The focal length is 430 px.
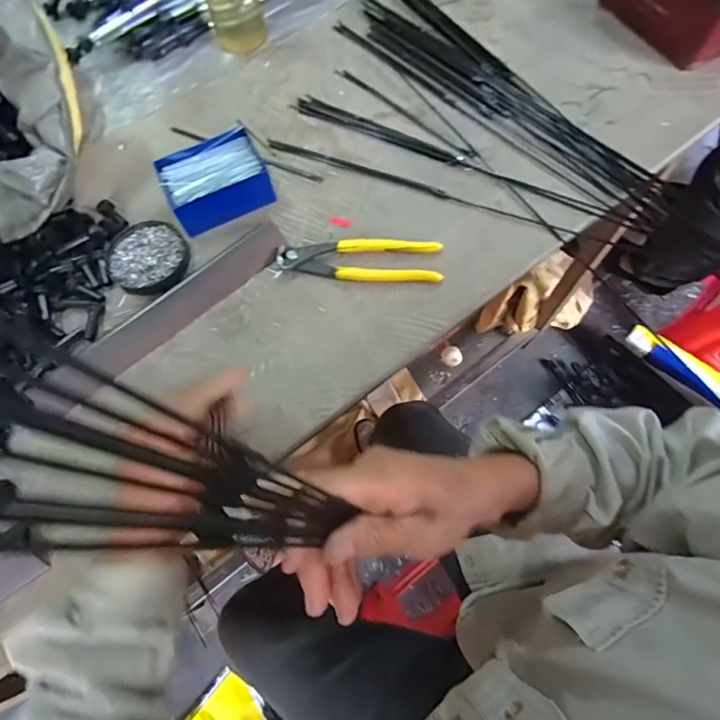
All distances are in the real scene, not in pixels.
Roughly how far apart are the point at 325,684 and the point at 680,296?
4.421 ft

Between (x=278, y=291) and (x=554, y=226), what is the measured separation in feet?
0.983

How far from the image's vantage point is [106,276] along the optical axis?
45.6 centimetres

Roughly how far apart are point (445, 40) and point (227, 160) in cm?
36.5

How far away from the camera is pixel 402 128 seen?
1.761 ft

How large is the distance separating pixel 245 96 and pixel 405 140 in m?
0.228

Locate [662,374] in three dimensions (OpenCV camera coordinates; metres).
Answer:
(0.788, 0.038, 1.143)

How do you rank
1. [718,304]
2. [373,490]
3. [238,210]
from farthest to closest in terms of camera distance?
[718,304]
[238,210]
[373,490]

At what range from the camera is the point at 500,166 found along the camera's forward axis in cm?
51.0

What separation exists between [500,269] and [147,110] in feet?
1.658

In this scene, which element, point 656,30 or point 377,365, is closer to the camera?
point 377,365

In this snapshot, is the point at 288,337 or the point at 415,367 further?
the point at 415,367

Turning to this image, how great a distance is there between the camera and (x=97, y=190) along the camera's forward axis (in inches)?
20.13

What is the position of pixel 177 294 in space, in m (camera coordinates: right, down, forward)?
(-0.184, -0.066, 0.433)

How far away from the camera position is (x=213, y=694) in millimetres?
985

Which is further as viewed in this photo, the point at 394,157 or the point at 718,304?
the point at 718,304

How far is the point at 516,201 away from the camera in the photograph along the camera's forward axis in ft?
1.574

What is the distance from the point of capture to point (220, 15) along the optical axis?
575mm

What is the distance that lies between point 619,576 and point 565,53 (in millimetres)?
626

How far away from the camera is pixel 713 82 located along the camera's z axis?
0.543 m

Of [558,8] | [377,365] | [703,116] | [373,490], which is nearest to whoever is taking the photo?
[373,490]

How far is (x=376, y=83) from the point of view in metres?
0.569

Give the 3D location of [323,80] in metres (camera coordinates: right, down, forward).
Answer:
(-0.049, -0.374, 0.575)
